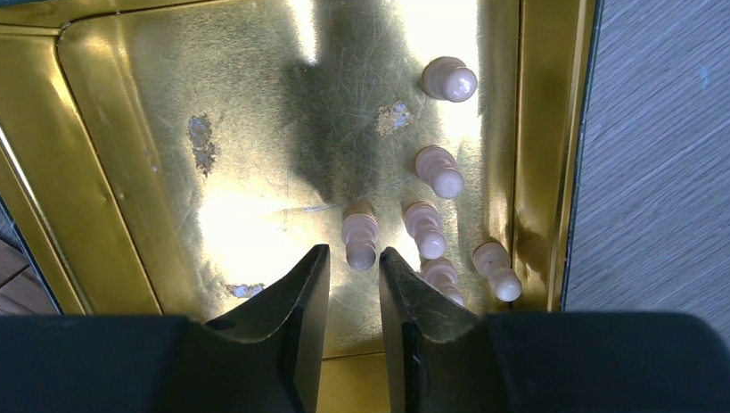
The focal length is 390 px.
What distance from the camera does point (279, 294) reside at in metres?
0.093

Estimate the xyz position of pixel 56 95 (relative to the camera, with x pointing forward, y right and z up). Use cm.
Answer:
(13.5, -11.1, 4.0)

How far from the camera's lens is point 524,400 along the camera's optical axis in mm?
30

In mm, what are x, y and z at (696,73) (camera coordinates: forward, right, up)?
(154, 132, 53)

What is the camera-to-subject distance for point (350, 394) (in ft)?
0.591

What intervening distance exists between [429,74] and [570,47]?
1.94 inches

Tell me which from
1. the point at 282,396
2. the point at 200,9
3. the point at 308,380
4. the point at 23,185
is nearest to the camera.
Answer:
the point at 282,396

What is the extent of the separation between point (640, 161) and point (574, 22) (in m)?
0.097

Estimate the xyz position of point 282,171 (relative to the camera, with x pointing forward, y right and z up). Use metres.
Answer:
(0.160, -0.035, 0.014)

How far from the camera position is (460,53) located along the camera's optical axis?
14.4 cm

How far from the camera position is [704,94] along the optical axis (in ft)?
0.515

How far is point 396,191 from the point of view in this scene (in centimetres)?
16.6

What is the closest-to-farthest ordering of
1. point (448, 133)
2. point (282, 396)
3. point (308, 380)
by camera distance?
point (282, 396)
point (308, 380)
point (448, 133)

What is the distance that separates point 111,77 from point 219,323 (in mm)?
118

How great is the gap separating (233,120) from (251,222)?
0.045 m

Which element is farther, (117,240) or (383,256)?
(117,240)

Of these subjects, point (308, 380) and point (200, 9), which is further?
point (200, 9)

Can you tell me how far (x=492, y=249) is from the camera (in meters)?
0.174

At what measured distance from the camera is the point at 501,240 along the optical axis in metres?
0.178

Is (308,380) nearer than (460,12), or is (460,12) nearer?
(308,380)

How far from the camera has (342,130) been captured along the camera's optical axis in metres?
0.154

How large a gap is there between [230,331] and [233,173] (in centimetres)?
10.2

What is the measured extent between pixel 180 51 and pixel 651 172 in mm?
201
